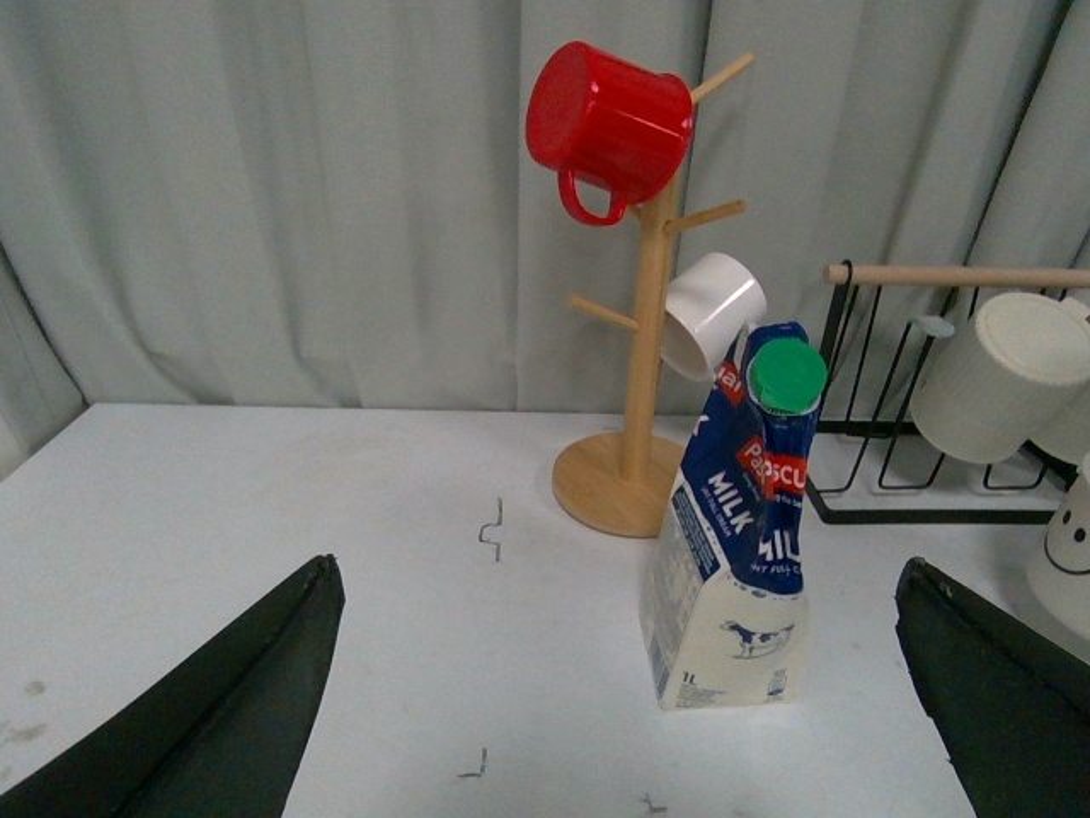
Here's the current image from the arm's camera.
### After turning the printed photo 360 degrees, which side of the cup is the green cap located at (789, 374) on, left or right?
Right.

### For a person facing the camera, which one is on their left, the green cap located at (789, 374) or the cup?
The green cap.

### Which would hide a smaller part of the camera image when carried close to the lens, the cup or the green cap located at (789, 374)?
The green cap.

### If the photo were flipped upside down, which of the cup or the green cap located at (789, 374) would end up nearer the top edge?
The green cap.

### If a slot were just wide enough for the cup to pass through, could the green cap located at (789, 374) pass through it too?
Yes.

